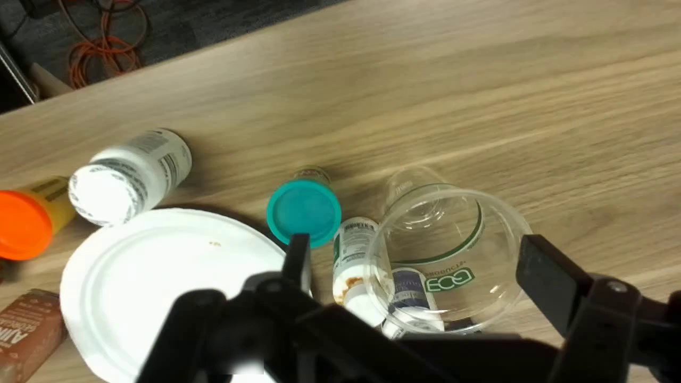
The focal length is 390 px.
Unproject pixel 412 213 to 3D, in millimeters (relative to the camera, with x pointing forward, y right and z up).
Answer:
(324, 58, -16)

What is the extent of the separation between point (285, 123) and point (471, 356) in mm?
237

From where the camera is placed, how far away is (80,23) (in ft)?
4.171

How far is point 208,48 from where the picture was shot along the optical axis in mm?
276

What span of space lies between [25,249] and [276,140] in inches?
7.53

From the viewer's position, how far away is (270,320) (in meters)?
0.107

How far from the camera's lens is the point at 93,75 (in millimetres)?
1335

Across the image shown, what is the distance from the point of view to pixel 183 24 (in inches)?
50.05

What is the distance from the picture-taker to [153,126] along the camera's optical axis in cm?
29.7

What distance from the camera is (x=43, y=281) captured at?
1.145 ft

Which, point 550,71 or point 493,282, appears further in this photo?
point 493,282

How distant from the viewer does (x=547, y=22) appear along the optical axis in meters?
0.269

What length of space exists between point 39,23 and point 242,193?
1.428 metres

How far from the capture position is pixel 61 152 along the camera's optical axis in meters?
0.304

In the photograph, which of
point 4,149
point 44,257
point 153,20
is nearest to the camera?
point 4,149

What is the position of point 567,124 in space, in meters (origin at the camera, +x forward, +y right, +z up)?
(0.296, 0.171, 0.053)

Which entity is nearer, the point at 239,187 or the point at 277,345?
the point at 277,345

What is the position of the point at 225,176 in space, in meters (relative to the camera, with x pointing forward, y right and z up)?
(0.312, -0.093, 0.013)

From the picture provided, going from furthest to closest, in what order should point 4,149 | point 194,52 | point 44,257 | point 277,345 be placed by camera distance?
point 44,257
point 4,149
point 194,52
point 277,345

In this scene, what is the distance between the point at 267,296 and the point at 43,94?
164.4 cm

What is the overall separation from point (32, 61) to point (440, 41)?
1.561 m

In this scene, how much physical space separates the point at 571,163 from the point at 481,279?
12.2 centimetres

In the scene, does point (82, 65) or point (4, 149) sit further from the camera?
point (82, 65)
